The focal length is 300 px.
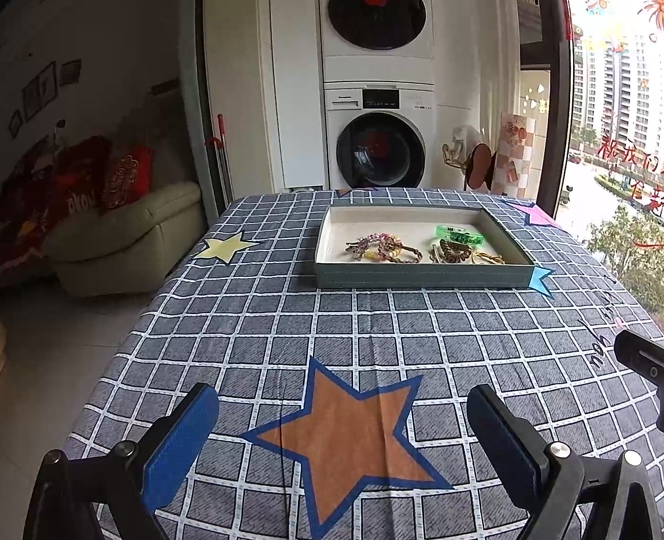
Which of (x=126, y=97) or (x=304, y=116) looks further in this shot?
(x=126, y=97)

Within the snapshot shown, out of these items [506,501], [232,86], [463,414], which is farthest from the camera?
[232,86]

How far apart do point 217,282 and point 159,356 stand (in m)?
0.143

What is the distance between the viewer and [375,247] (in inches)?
17.38

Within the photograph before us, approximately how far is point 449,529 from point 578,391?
18.5cm

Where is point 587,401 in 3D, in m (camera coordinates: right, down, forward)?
(0.246, 0.118, 0.186)

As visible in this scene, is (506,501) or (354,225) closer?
(506,501)

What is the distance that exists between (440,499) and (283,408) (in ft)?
0.472

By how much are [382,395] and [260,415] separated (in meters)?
0.103

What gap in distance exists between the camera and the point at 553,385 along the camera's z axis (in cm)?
21.0

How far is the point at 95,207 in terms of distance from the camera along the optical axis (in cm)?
140.4

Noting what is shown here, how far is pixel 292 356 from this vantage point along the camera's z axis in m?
0.275

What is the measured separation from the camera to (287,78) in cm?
135.0

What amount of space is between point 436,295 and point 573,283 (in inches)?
9.33

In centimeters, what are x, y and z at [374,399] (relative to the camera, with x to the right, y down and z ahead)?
(3.5, 10.7, 22.8)

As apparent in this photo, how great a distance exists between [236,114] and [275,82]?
38.1cm

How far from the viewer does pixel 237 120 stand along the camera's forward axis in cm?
118.8

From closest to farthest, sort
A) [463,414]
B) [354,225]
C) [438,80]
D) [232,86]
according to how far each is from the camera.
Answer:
[463,414] < [354,225] < [232,86] < [438,80]

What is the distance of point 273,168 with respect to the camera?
1387 millimetres

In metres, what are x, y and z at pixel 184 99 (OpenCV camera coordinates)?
(-0.710, -0.838, 1.141)

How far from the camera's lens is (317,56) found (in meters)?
1.278

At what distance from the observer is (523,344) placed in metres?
0.260

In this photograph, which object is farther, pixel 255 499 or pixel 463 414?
pixel 463 414
